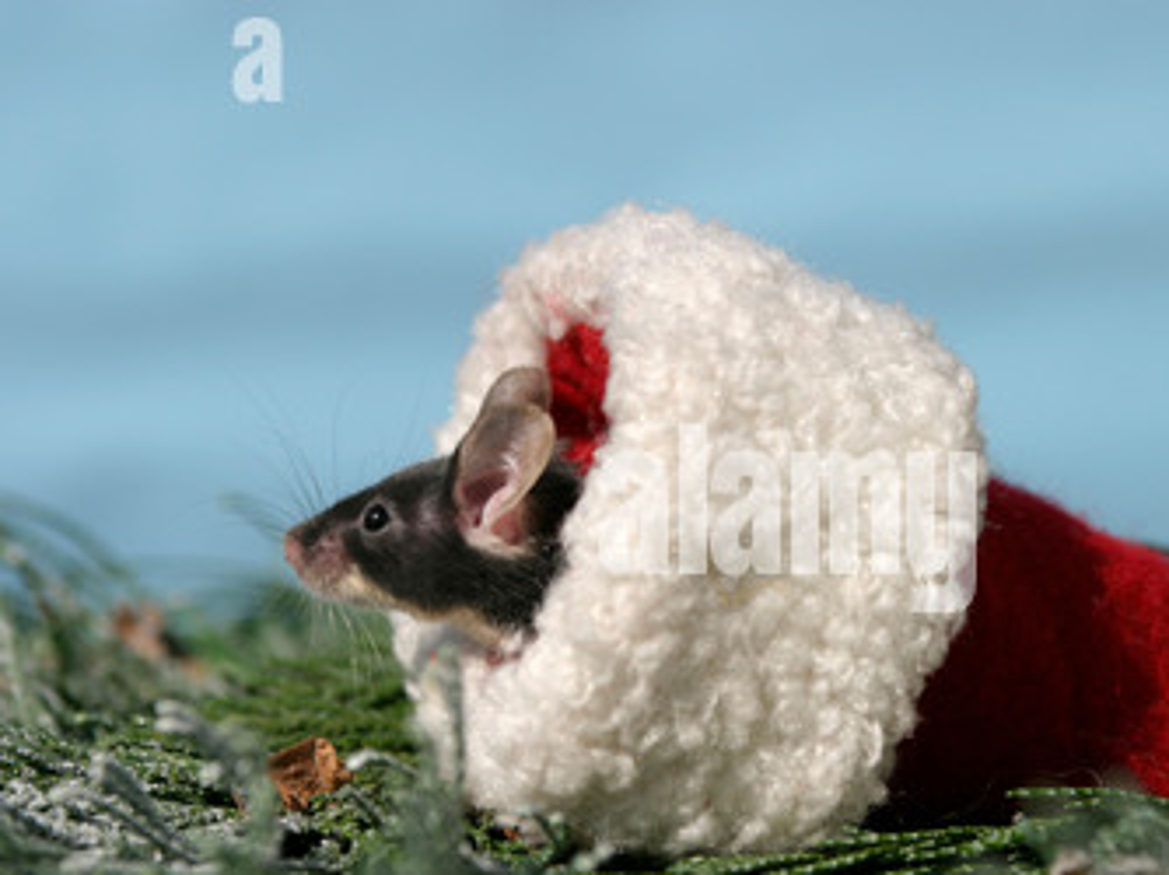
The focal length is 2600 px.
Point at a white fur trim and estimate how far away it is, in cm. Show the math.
Pixel: (712, 642)
Edges: (670, 845), (740, 236)
Apparent size = sqrt((740 - 670)^2 + (845 - 236)^2) = 613 px
Actual size ≈ 5.5 cm
Distance from the camera = focal length * actual size / apparent size = 2600 * 5.5 / 613 = 23.3 cm
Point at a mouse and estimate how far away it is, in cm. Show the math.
Pixel: (456, 523)
Edges: (330, 600), (561, 456)
Apparent size = sqrt((561 - 330)^2 + (600 - 456)^2) = 272 px
Actual size ≈ 2.6 cm
Distance from the camera = focal length * actual size / apparent size = 2600 * 2.6 / 272 = 24.9 cm
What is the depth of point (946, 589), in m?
0.232
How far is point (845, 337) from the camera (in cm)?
24.2
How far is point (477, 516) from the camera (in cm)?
24.6
